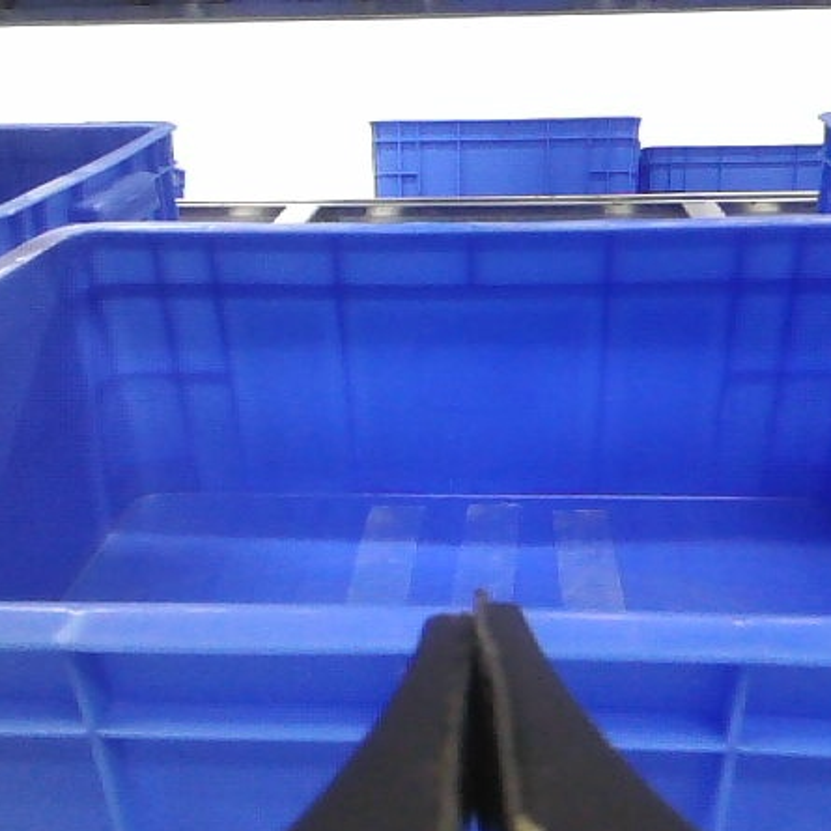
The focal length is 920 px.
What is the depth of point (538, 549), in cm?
48.4
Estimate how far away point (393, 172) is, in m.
1.492
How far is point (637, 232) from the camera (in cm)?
45.9
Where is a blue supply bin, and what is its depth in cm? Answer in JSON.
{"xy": [531, 157], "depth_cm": 147.9}
